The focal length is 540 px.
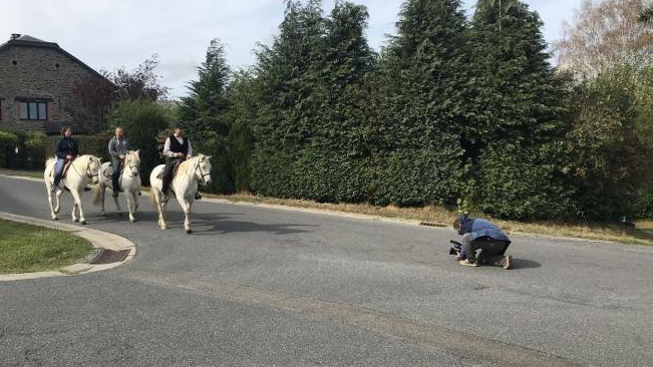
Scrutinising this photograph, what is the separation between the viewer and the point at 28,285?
23.3 feet

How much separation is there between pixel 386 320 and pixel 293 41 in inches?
650

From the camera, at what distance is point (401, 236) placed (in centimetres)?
1273

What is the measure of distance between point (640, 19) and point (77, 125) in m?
37.3

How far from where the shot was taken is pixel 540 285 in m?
8.01

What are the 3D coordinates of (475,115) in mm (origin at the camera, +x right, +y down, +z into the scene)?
(4455, -2020, 16421)

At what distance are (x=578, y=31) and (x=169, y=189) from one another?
38.6 metres

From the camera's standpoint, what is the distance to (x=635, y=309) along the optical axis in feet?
22.4

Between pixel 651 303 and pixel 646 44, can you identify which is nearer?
pixel 651 303

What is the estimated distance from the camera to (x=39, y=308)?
6.04 meters

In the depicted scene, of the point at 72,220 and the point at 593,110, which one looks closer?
the point at 72,220

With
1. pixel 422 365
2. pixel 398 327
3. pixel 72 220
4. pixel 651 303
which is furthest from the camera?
pixel 72 220

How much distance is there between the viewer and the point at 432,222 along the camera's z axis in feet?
51.3

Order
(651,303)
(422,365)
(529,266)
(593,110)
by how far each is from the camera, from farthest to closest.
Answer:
(593,110)
(529,266)
(651,303)
(422,365)

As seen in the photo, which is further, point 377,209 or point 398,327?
point 377,209

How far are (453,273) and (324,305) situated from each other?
2.90 metres

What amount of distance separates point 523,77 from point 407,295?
11.2 m

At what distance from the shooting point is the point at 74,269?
8332mm

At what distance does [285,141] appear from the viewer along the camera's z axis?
20.9 metres

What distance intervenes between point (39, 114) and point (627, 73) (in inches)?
1581

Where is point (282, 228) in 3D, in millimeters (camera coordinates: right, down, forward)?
(-1083, 1092, 13248)

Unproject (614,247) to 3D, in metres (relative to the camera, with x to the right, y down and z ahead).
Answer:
(6.53, 1.45, 12.55)

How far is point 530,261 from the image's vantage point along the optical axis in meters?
9.98
